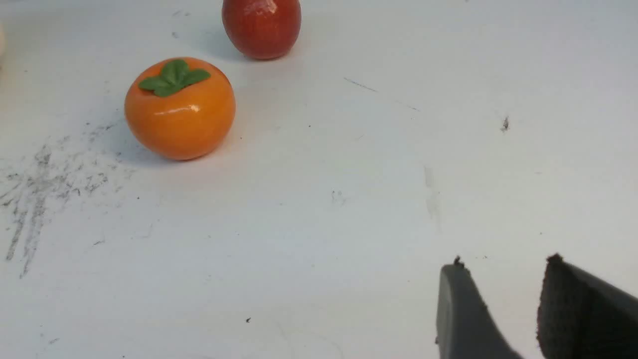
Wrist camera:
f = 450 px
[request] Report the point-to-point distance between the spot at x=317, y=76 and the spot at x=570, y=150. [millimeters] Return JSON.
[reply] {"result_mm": 233}
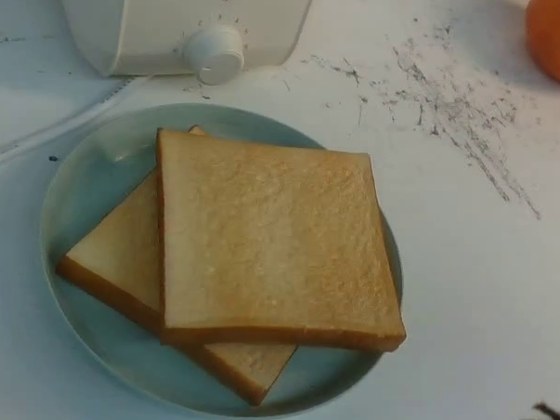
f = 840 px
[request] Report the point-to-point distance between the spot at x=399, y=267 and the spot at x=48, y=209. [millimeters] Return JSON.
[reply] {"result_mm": 183}
